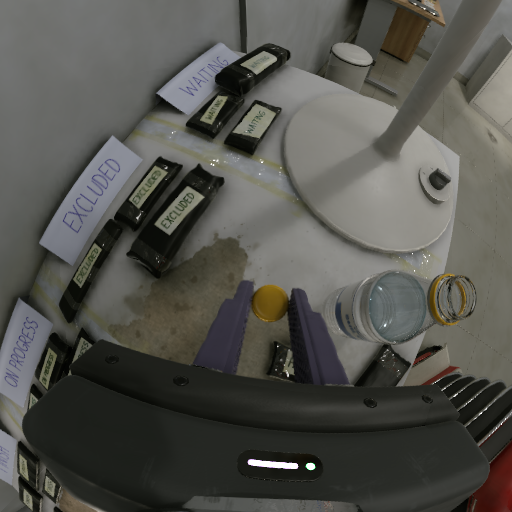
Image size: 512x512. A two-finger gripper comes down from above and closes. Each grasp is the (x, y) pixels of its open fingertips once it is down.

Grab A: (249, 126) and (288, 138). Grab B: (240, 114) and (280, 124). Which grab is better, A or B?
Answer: B

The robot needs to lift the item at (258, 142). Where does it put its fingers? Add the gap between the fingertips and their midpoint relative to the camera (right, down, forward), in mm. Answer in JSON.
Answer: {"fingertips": [[235, 120], [274, 134]], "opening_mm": 73, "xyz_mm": [-2, -215, 379]}

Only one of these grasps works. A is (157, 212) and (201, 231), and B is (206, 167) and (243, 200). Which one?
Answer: A

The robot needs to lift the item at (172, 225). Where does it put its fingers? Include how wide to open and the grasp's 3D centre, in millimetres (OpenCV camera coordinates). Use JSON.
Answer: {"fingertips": [[159, 204], [202, 237]], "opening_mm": 87, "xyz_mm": [-106, -50, 332]}

